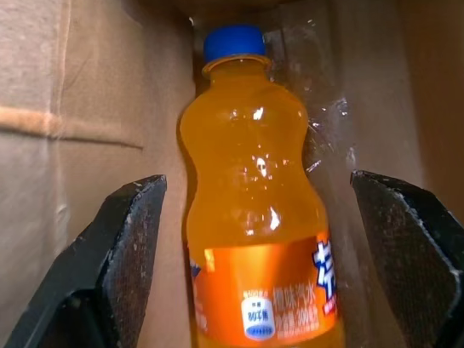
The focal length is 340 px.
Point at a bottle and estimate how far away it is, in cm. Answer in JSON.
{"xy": [254, 231], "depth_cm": 12.5}
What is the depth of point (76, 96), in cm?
8.4
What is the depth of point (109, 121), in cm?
9.6
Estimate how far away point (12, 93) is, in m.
0.068
